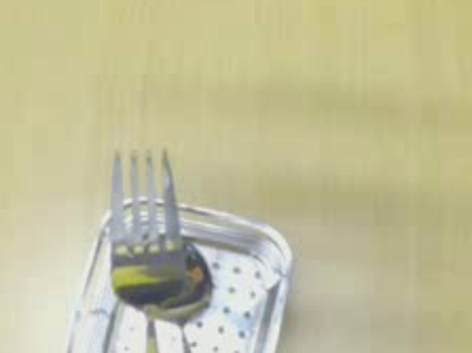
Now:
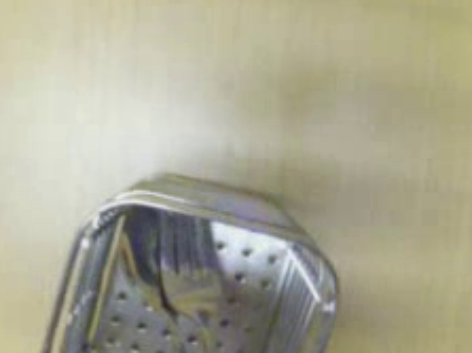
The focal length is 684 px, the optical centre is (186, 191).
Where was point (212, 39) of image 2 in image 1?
[201, 136]
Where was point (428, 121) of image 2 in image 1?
[373, 192]
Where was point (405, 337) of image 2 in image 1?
out of view
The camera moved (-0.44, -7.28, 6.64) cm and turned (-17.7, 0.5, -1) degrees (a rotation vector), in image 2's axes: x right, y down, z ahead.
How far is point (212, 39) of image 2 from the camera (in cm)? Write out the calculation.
In image 1: (201, 136)
Lens distortion: too large to triangulate
Estimated depth ≈ 27.8 cm
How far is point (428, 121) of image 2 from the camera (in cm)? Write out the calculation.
In image 1: (373, 192)
Lens distortion: too large to triangulate
Estimated depth ≈ 27.7 cm
